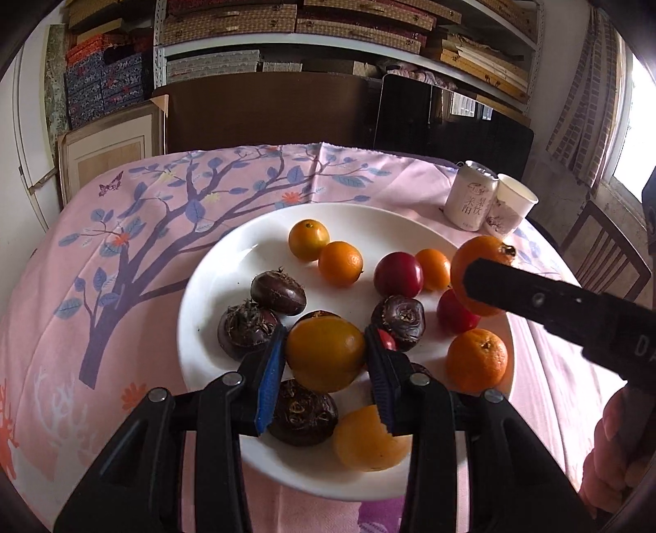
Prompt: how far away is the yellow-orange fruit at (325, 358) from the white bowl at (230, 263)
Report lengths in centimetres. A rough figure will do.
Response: 13 centimetres

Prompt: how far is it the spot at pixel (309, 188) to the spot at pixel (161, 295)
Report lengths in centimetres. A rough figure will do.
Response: 23 centimetres

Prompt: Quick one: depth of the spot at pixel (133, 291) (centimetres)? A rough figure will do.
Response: 19 centimetres

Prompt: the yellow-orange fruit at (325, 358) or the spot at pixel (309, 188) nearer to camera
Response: The yellow-orange fruit at (325, 358)

